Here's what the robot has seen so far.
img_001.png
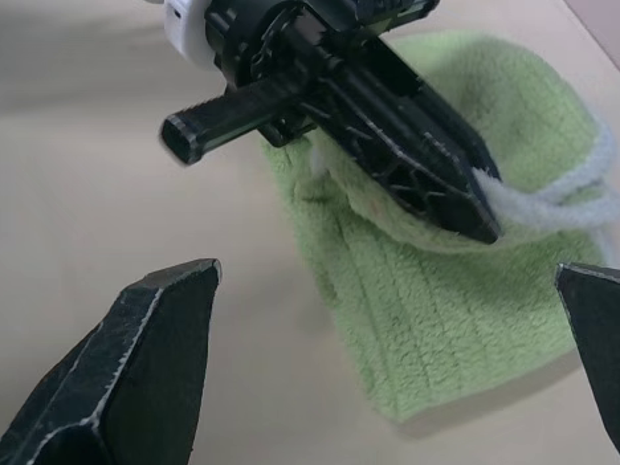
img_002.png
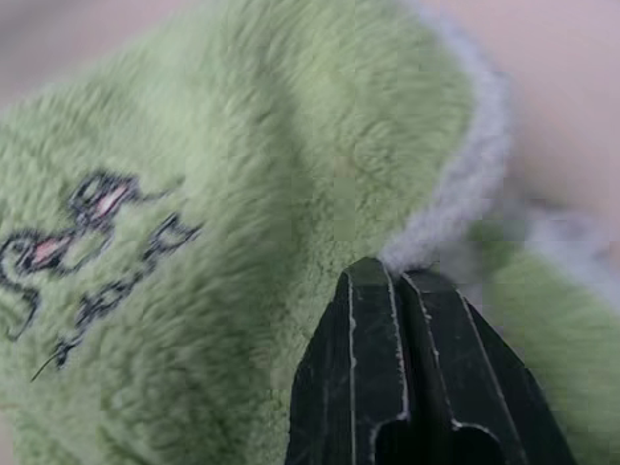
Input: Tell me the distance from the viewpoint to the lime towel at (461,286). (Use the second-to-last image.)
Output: Somewhere near 21.0 cm.
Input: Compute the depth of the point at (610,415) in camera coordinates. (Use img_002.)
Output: The point at (610,415) sits about 8.6 cm away.
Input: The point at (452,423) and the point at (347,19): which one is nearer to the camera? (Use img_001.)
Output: The point at (347,19) is closer.
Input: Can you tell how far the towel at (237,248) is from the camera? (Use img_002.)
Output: 9.7 cm.
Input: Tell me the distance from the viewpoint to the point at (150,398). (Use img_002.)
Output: Depth: 8.5 cm.
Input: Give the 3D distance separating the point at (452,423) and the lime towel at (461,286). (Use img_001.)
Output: roughly 5.6 cm
